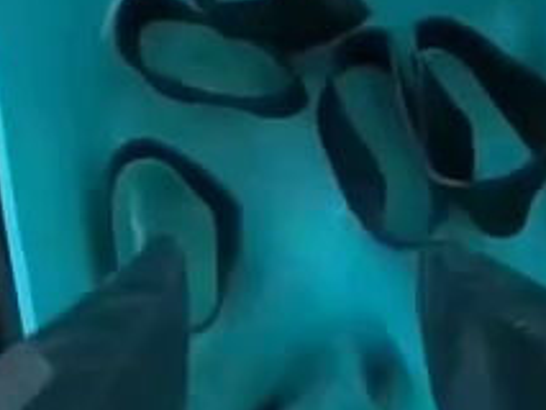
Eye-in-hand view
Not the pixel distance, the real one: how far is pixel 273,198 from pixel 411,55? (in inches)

2.0 in

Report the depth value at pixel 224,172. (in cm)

22.4 cm

